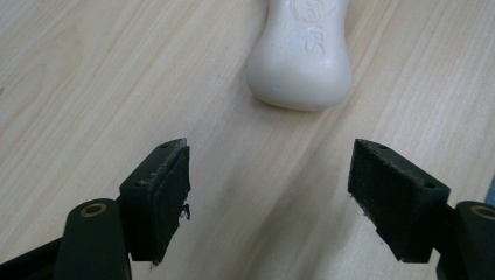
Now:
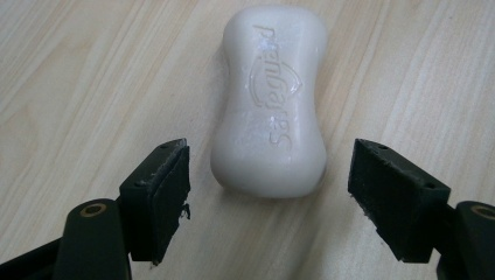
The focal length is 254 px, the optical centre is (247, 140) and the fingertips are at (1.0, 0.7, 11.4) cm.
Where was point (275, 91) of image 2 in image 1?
[313, 9]
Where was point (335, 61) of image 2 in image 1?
[363, 6]
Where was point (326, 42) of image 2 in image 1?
out of view
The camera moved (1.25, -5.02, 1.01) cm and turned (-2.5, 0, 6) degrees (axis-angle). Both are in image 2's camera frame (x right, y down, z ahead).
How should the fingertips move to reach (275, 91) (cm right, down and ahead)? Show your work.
In image 1: (313, 9)
Lens distortion: small
Without the rotation = (313, 9) rotated by (2.5, 0, -6) degrees = (300, -12)
Parallax in y = -12 − 91 = -103 px
Pixels from centre = -12 − 140 = -152 px
Depth = (focal length × move down − pixels from centre × move ahead) ÷ parallax = (254 × (-5.02) − (-152) × 1.01) ÷ (-103) = (-1275.08 − (-153.52)) ÷ (-103) = -1121.56 ÷ (-103) = 10.9 cm
Right of the camera = (x − centre x) × depth ÷ focal length = (275 − 247) × 10.9 ÷ 254 = 1.2 cm
Down from the camera = (y − centre y) × depth ÷ focal length = (91 − 140) × 10.9 ÷ 254 = -2.1 cm
From the fingertips = (right, down, depth) − fingertips = (1.2, -2.1, 10.9) − (1.0, 0.7, 11.4) = (0.2, -2.8, -0.5) cm
Between the fingers? no
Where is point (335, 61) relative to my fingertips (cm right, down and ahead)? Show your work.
In image 1: (363, 6)
Lens distortion: small
Without the rotation = (363, 6) rotated by (2.5, 0, -6) degrees = (350, -20)
Parallax in y = -20 − 61 = -81 px
Pixels from centre = -20 − 140 = -160 px
Depth = (focal length × move down − pixels from centre × move ahead) ÷ parallax = (254 × (-5.02) − (-160) × 1.01) ÷ (-81) = (-1275.08 − (-161.6)) ÷ (-81) = -1113.48 ÷ (-81) = 13.7 cm
Right of the camera = (x − centre x) × depth ÷ focal length = (335 − 247) × 13.7 ÷ 254 = 4.7 cm
Down from the camera = (y − centre y) × depth ÷ focal length = (61 − 140) × 13.7 ÷ 254 = -4.3 cm
From the fingertips = (right, down, depth) − fingertips = (4.7, -4.3, 13.7) − (1.0, 0.7, 11.4) = (3.7, -5.0, 2.3) cm
Between the fingers? no
